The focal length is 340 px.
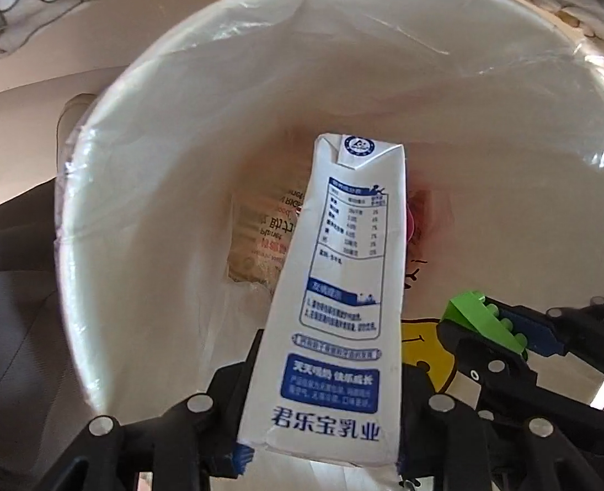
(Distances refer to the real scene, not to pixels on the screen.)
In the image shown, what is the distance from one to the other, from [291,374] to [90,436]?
55 millimetres

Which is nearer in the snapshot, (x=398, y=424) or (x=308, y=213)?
(x=398, y=424)

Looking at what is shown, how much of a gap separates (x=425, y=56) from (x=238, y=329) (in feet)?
0.552

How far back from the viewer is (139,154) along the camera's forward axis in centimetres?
8.7

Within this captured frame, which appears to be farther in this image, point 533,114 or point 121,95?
point 533,114

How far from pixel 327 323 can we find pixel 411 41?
98 mm

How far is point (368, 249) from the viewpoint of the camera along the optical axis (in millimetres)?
101

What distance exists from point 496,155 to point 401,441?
0.183 meters

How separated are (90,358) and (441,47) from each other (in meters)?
0.151

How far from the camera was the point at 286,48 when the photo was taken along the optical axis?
91mm

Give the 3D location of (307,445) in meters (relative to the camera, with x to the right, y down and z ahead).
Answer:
(0.001, 0.044, 0.066)

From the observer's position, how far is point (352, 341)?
0.271ft

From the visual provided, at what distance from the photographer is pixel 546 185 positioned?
15.7 cm

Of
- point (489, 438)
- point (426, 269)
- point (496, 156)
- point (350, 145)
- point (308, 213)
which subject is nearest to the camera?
point (489, 438)

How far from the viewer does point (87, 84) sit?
0.287 meters

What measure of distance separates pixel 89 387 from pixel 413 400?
0.089m

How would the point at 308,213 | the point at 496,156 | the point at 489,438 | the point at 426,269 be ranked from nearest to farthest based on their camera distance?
the point at 489,438 → the point at 308,213 → the point at 496,156 → the point at 426,269

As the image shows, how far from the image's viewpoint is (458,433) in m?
0.061

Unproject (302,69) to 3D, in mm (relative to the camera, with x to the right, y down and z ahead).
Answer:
(-1, -63, 110)

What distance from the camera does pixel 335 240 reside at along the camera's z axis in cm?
10.1

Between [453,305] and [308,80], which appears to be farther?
[453,305]

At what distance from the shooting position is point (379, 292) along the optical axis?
0.092m

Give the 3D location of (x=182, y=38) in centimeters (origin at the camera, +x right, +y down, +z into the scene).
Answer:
(-2.8, -4.8, 6.4)
